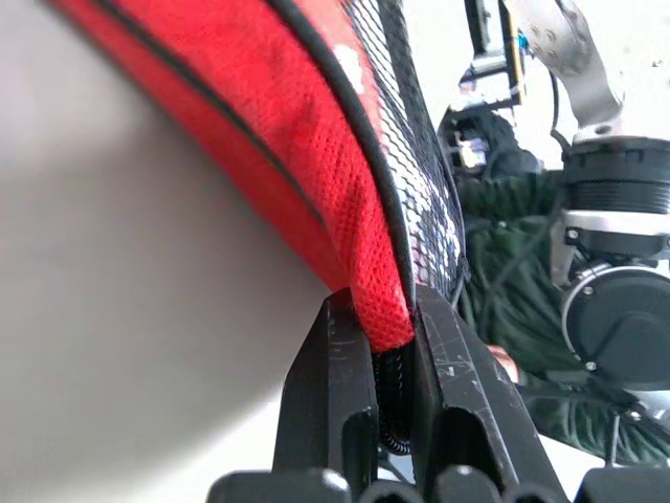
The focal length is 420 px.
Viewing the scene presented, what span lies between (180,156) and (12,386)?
7.1 centimetres

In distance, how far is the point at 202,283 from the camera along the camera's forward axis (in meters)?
0.129

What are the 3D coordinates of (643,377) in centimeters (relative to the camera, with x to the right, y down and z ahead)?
(15.8, 6.4, 20.8)

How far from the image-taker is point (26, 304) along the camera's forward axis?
9.3 cm

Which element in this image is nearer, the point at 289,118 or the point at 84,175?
the point at 289,118

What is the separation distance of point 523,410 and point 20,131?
0.116m

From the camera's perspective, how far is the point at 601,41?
21.8 centimetres

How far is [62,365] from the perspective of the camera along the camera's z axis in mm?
99

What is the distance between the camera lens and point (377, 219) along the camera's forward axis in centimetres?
6.7

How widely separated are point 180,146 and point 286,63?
0.064 meters

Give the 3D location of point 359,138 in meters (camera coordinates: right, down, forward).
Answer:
(0.004, -0.018, 0.066)

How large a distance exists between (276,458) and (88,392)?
71mm

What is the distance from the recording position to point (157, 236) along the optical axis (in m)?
0.118

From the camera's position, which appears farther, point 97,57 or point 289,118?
point 97,57

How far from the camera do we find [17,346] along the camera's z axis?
92 mm

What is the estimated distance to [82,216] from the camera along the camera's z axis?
10.3 centimetres

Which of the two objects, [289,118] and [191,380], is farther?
[191,380]

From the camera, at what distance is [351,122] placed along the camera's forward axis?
6.6 cm

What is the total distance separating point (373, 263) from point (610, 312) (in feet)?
0.647

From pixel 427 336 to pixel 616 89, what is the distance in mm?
235

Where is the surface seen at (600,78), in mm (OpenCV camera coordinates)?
(148, -98, 227)
